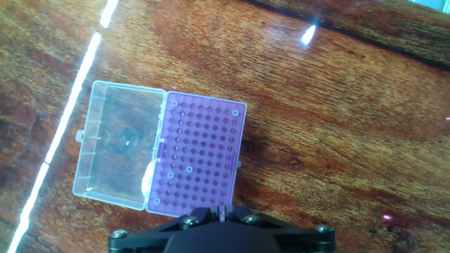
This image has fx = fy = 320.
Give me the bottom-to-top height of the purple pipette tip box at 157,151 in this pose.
About 4.6 cm.
